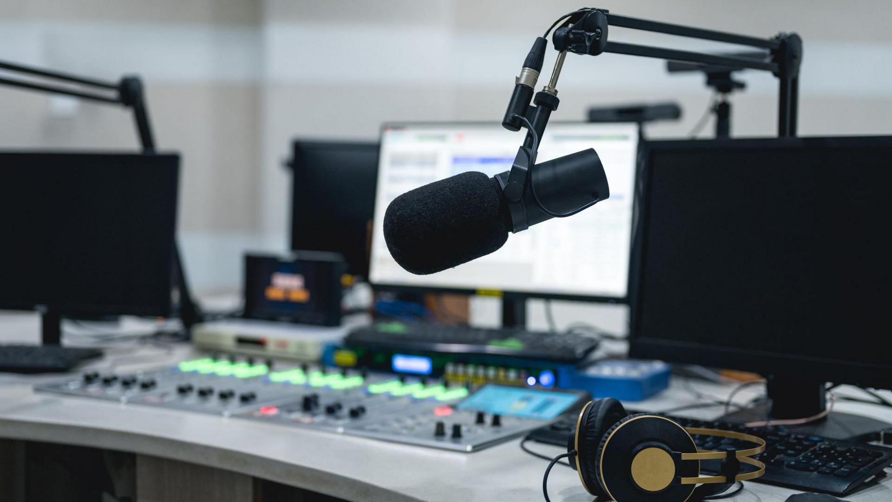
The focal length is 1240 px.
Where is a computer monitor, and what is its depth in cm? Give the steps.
Pixel: (534, 248)
Edges: (378, 181), (630, 235)
Size in the image = sqrt((630 - 378)**2 + (235 - 181)**2) = 258 px
Real size ~ 50.2 cm
Depth = focal length * real size / size in the image = 1240 * 50.2 / 258 = 241.3 cm
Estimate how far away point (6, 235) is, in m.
2.589
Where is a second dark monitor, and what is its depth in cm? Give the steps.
Pixel: (334, 199)
Edges: (330, 142), (350, 273)
Size in the image = sqrt((350 - 330)**2 + (273 - 142)**2) = 133 px
Real size ~ 29.6 cm
Depth = focal length * real size / size in the image = 1240 * 29.6 / 133 = 276.0 cm
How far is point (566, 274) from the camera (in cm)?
238.4
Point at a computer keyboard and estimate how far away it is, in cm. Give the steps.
Pixel: (475, 340)
Edges: (350, 333), (594, 347)
Size in the image = sqrt((594 - 350)**2 + (347 - 333)**2) = 244 px
Real size ~ 46.7 cm
Depth = focal length * real size / size in the image = 1240 * 46.7 / 244 = 237.3 cm
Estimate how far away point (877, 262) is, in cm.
188.9
